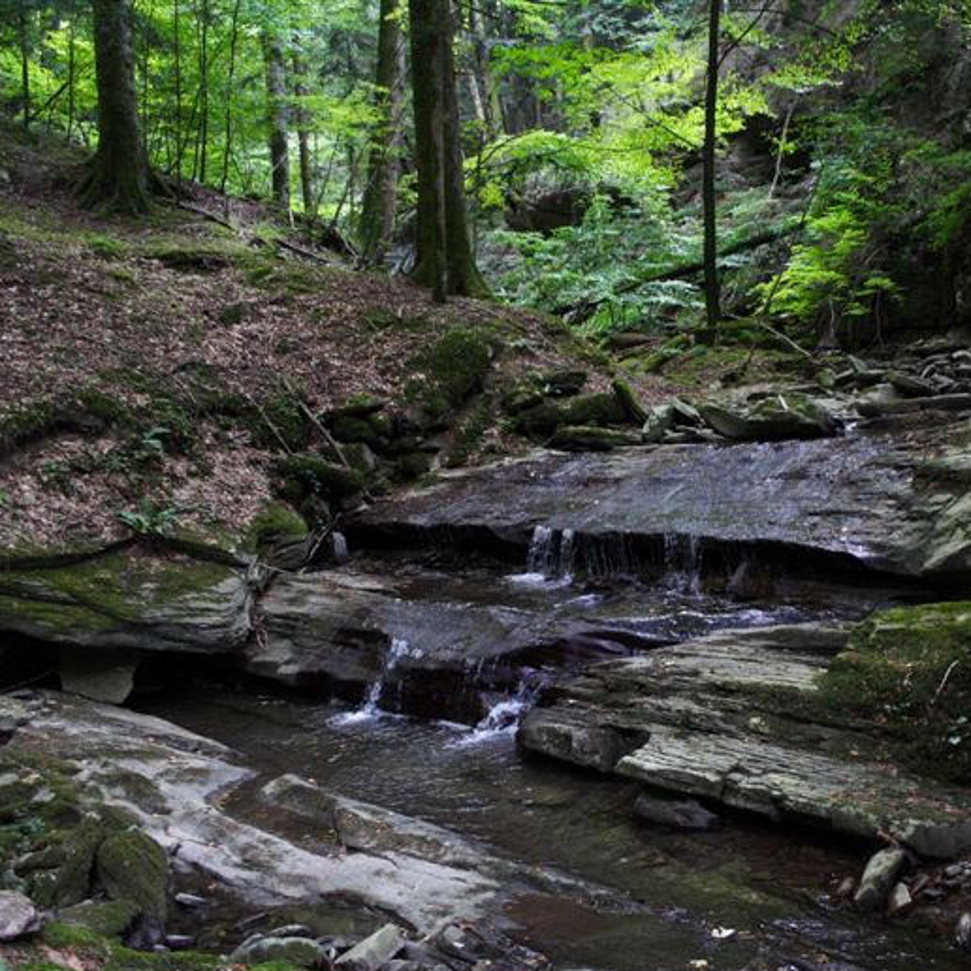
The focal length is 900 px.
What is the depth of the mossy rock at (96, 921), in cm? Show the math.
Edge pixels: (54, 918), (137, 918)
True span ≈ 37.8 cm
Span in the image = 137 - 54 = 83 px
Distance from the camera = focal length × true span / span in the image = 900 × 37.8 / 83 = 409.9 cm
